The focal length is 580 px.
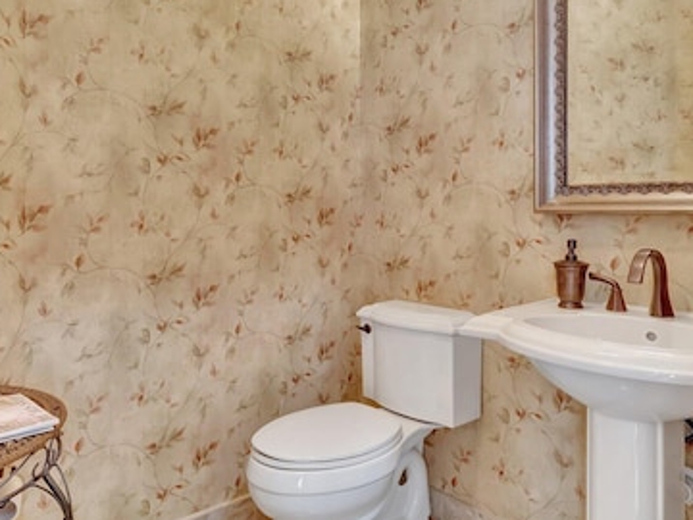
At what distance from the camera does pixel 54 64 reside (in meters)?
1.47

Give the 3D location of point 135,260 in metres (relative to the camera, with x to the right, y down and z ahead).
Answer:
(-0.61, 0.00, 1.67)

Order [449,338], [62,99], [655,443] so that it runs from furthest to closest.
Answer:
1. [449,338]
2. [62,99]
3. [655,443]

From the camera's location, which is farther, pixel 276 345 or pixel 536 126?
pixel 276 345

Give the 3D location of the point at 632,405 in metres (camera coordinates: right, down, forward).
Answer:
(0.54, 0.27, 1.15)

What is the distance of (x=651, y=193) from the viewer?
146 cm

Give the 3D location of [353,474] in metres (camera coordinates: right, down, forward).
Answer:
(0.01, 0.55, 1.55)

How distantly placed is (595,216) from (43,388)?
5.04 ft

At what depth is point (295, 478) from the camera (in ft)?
4.94

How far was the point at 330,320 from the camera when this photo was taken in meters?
2.18

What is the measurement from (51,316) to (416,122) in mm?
1297

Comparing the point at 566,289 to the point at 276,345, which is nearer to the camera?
the point at 566,289

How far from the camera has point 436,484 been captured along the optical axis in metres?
2.08

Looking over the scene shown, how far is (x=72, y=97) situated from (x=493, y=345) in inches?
55.9

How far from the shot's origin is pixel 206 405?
1.87 metres

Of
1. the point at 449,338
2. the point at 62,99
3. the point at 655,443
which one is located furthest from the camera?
the point at 449,338

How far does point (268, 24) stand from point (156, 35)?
16.4 inches

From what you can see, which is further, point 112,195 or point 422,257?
point 422,257

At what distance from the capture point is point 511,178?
69.4 inches

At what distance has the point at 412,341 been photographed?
72.4 inches

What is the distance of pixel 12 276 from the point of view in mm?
1452

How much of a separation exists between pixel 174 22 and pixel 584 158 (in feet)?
4.09

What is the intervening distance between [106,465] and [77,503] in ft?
0.37
